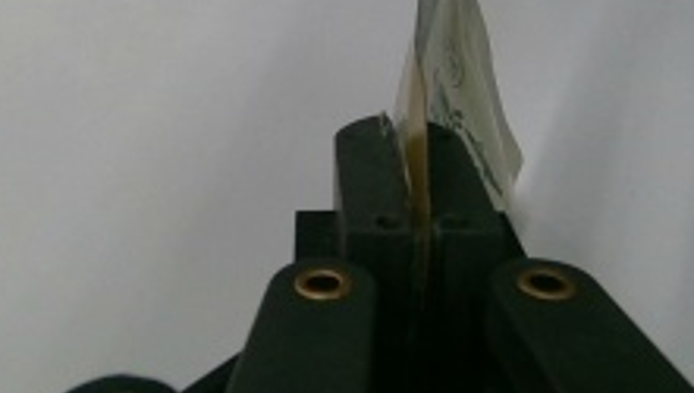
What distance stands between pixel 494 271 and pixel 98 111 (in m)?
0.297

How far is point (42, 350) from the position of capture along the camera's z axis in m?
0.274

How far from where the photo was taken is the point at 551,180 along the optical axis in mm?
272

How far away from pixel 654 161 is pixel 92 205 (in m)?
0.238

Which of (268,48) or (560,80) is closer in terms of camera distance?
(560,80)

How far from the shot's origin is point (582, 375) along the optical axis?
6.3 cm

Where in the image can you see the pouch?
[456,55]

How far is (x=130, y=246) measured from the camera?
29.1 cm

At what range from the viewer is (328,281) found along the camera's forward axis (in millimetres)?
79

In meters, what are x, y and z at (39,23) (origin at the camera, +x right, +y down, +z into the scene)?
(-0.177, -0.099, 0.378)

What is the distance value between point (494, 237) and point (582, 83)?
9.04 inches

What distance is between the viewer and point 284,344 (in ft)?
0.220

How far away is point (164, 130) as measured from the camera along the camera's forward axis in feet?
1.053

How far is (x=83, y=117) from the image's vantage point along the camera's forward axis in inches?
13.16

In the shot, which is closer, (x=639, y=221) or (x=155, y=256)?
(x=639, y=221)

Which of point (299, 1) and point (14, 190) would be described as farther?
point (299, 1)

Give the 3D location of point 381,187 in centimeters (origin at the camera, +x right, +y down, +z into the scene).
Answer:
(0.5, -0.1, 9.4)

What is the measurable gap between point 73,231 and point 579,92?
8.96 inches
